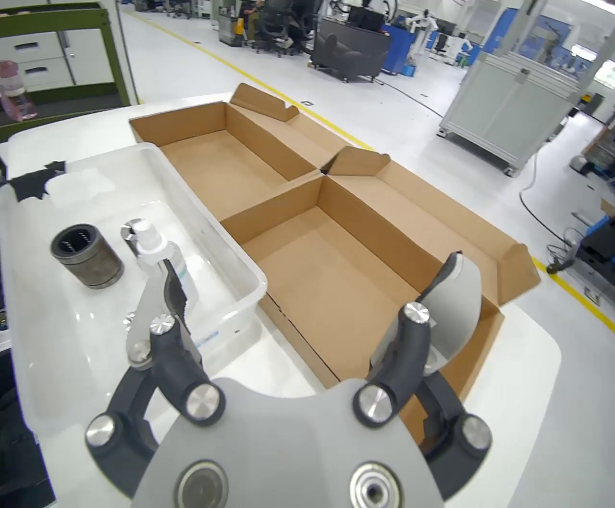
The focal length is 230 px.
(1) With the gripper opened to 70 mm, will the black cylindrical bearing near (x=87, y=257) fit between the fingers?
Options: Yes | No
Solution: Yes
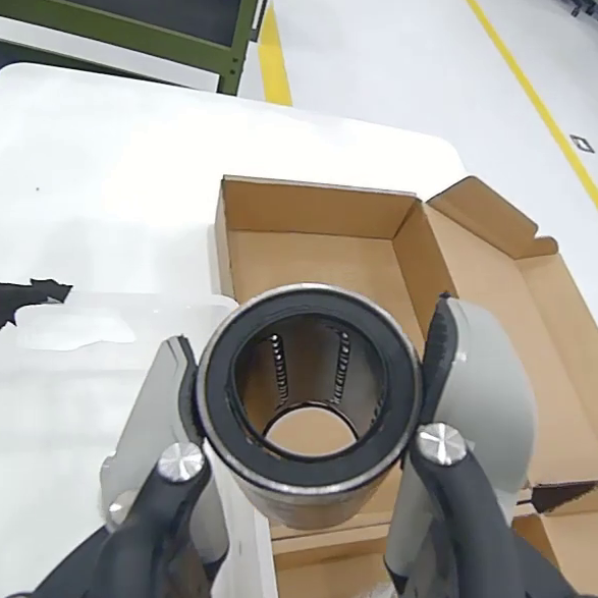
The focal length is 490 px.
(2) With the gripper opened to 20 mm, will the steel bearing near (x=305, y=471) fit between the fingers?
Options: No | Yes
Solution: No
